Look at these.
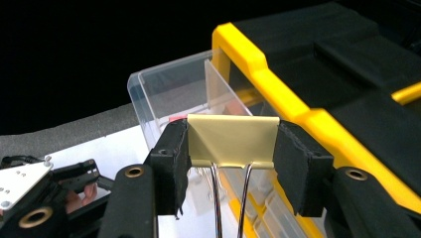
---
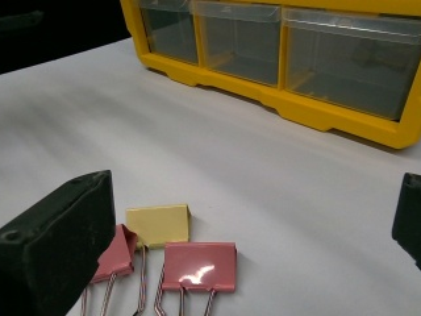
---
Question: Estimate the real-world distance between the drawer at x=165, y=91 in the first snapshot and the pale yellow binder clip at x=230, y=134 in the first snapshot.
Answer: distance from the drawer at x=165, y=91 in the first snapshot to the pale yellow binder clip at x=230, y=134 in the first snapshot is roughly 14.7 centimeters

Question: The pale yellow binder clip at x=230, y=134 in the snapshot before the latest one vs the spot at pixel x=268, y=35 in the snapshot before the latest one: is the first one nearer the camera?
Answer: yes

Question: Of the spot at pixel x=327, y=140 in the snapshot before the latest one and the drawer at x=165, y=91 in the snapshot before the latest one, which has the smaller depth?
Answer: Checking the spot at pixel x=327, y=140 in the snapshot before the latest one against the drawer at x=165, y=91 in the snapshot before the latest one, the one with less depth is the spot at pixel x=327, y=140 in the snapshot before the latest one.

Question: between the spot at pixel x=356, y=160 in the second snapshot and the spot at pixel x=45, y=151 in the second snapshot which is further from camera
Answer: Between the spot at pixel x=356, y=160 in the second snapshot and the spot at pixel x=45, y=151 in the second snapshot, the one lying at greater depth is the spot at pixel x=45, y=151 in the second snapshot.

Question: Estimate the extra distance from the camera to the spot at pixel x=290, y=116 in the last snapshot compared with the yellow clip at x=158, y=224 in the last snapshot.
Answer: Along the optical axis, the spot at pixel x=290, y=116 in the last snapshot is offset behind the yellow clip at x=158, y=224 in the last snapshot by 10.2 centimeters.

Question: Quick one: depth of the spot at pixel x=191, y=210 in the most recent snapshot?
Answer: The distance between the lens and the spot at pixel x=191, y=210 in the most recent snapshot is 21.4 centimeters.

